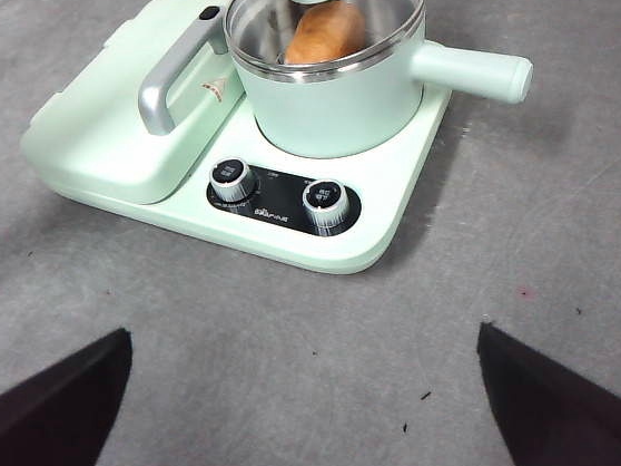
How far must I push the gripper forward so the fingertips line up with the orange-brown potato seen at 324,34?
29.7 cm

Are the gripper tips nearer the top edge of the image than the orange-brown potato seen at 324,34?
No

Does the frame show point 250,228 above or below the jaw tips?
Above

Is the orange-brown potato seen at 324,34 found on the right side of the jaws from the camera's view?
Yes

